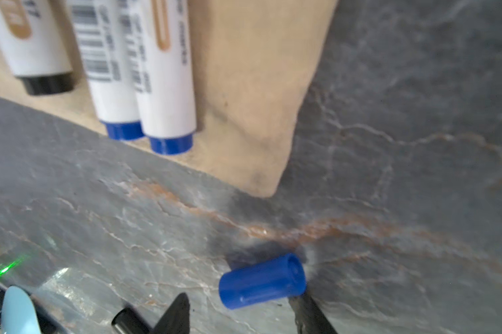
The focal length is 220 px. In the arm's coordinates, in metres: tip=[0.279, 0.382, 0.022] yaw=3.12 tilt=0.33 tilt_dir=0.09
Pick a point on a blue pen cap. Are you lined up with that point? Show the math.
Blue pen cap: at (261, 281)
Going straight down, the gripper lands at: (240, 305)
Gap right in the picture ~ 0.009 m
Gap up in the picture ~ 0.018 m
Picture right, in the arm's axes = (cos(yaw), sin(yaw)) = (cos(3.12), sin(3.12)) = (-1.000, 0.022)
Picture up, in the arm's axes = (-sin(yaw), cos(yaw)) = (-0.022, -1.000)
Move = gap right * picture right + gap up * picture up = 0.009 * (-1.000, 0.022) + 0.018 * (-0.022, -1.000) = (-0.009, -0.018) m
Target = tip + move = (0.279, 0.382) + (-0.009, -0.018) = (0.270, 0.364) m
Distance to move = sqrt((-0.009)**2 + (-0.018)**2) = 0.02012 m
Lined up (within 0.02 m)? 0.02012 >= 0.02, so no
